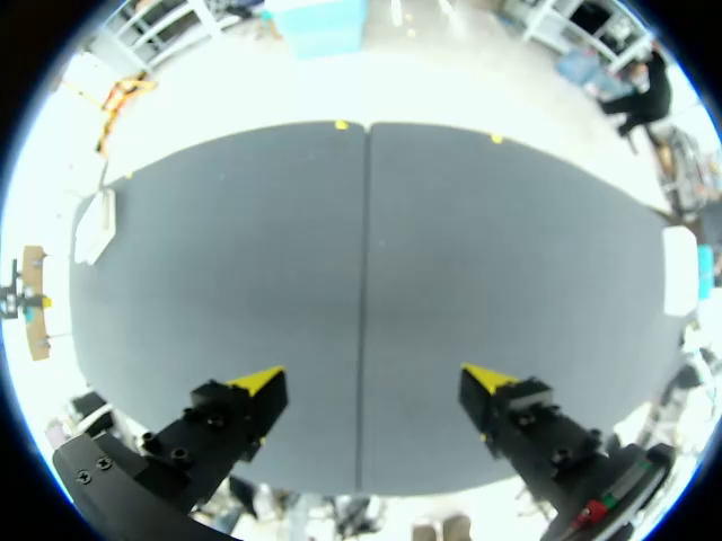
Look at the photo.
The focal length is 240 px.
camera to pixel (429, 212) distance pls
32.7cm
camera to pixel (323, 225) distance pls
32.6cm
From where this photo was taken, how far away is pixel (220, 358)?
32.4cm
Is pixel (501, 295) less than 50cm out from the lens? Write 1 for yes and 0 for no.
1
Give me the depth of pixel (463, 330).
32.7cm
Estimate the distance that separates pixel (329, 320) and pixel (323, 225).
13.2cm
